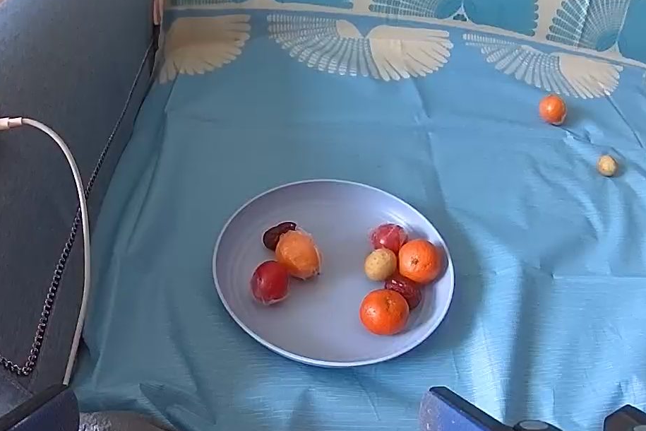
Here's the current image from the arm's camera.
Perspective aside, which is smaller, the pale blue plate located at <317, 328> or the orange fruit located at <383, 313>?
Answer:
orange fruit
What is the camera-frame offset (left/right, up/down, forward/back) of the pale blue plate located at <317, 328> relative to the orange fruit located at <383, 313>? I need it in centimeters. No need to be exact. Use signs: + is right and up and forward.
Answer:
[-5, -1, +2]
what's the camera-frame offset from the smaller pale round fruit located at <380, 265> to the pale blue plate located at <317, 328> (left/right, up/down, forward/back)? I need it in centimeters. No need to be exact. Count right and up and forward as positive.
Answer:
[-5, -5, -2]
